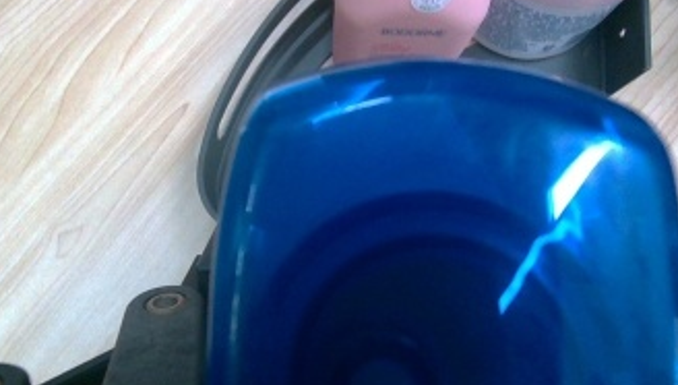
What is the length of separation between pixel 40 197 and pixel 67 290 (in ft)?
0.18

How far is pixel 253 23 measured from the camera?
0.28m

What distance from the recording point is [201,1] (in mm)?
279

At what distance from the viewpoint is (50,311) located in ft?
0.76

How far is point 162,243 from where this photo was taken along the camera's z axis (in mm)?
243

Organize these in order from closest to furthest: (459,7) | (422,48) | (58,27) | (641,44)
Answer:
(459,7) → (422,48) → (641,44) → (58,27)

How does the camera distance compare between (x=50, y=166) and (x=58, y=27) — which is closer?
(x=50, y=166)

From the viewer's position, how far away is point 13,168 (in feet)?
0.81

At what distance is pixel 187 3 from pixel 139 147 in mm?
96

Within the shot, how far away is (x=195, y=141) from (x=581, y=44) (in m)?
0.24

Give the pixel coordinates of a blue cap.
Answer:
[449,268]

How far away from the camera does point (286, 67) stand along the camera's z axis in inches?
10.56

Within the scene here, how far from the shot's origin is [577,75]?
280 mm

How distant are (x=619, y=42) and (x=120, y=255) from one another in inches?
11.93

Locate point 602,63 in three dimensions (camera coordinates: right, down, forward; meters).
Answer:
(0.155, -0.076, 0.279)

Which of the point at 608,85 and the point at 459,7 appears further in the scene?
the point at 608,85

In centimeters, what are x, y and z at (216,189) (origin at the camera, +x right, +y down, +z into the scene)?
(-6.6, -0.1, 23.7)

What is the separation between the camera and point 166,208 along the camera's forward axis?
24.8 centimetres
